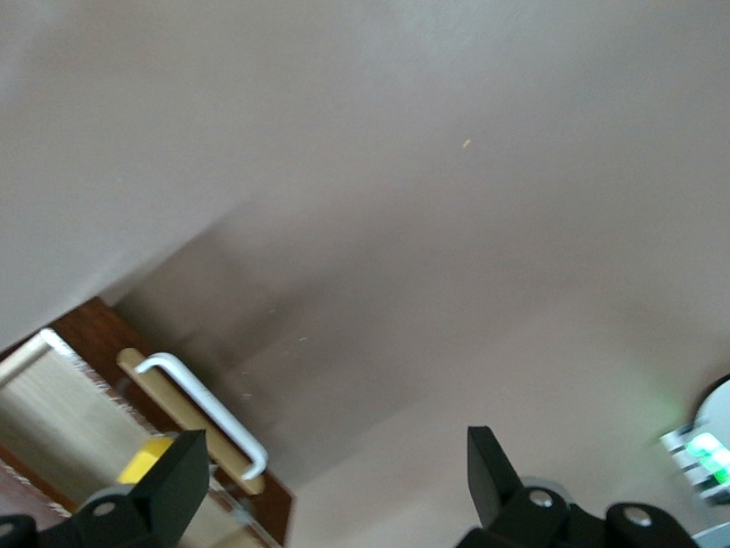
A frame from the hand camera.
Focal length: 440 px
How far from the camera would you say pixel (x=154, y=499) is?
I'd say 0.113 m.
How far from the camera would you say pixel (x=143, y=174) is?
I'd say 0.517 m.
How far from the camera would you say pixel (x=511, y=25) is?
I'd say 0.460 m.
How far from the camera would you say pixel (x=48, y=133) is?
I'd say 0.501 m.
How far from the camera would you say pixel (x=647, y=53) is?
I'd say 0.465 m.
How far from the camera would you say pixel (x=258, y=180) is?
I'd say 0.519 m.
